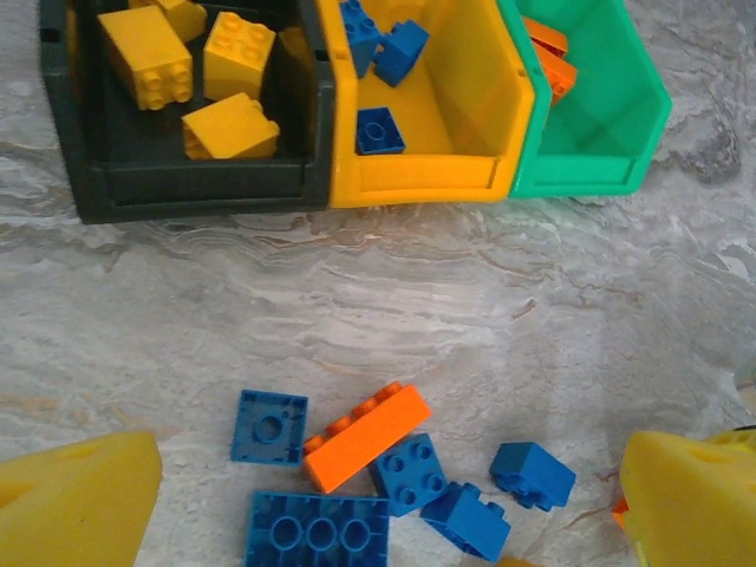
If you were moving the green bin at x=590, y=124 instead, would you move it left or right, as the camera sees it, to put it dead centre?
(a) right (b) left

b

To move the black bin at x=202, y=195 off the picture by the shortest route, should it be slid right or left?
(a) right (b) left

b

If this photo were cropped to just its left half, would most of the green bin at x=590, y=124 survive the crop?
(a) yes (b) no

b

